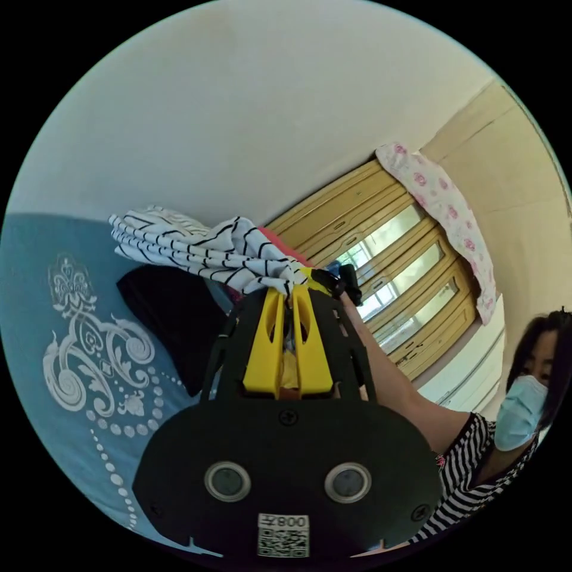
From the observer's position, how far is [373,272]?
1.053 meters

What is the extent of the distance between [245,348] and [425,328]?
5.029ft

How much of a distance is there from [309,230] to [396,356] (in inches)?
46.56

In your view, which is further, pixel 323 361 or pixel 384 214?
pixel 384 214

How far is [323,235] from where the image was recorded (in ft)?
3.490

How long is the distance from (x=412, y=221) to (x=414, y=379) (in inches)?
53.45

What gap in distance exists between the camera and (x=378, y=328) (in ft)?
3.636

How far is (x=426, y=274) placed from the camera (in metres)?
1.001

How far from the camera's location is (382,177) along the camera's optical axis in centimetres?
95.3

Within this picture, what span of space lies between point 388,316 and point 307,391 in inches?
49.99

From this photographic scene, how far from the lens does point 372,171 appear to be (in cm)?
96.4

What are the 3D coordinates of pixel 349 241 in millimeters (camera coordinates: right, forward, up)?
(414, 1038, 322)

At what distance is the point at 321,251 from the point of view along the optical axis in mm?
1069

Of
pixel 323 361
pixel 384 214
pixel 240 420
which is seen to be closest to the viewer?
pixel 240 420

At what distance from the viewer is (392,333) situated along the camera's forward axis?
3.599ft

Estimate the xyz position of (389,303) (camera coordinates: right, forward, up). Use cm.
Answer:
(73.9, 107.3, -10.1)

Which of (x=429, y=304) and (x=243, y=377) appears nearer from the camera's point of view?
(x=243, y=377)

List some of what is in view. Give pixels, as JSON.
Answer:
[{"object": "black garment", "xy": [169, 310]}, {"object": "striped shirt", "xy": [196, 247]}, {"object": "blue bedspread", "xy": [66, 333]}]
